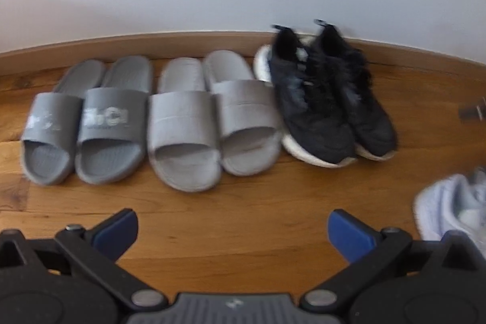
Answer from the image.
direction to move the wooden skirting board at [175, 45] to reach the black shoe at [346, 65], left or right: right
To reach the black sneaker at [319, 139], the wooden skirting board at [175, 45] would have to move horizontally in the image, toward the right.
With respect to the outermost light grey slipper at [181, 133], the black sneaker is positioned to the right in the frame.
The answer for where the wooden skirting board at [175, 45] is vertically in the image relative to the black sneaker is up.
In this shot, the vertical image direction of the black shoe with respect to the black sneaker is up.
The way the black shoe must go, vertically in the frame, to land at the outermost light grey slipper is down.
